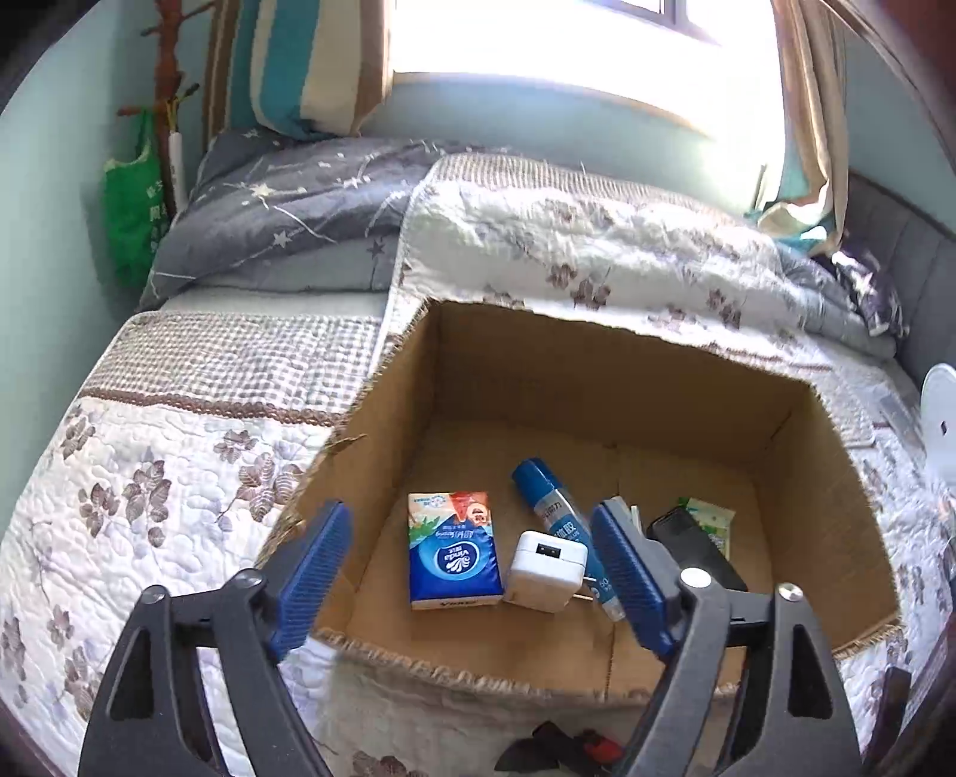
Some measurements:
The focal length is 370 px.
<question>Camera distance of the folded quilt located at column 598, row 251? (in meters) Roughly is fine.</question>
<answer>Somewhere near 0.52 m.</answer>
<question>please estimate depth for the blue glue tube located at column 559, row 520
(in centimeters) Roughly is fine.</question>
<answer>23 cm or so.</answer>
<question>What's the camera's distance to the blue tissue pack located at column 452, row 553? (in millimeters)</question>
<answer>Looks like 205 mm.</answer>
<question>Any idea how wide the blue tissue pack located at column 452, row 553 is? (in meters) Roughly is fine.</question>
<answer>Maybe 0.05 m.</answer>
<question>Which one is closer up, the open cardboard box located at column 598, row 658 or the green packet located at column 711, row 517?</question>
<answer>That's the open cardboard box.</answer>
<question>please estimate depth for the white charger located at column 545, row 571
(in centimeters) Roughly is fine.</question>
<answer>Roughly 17 cm.</answer>
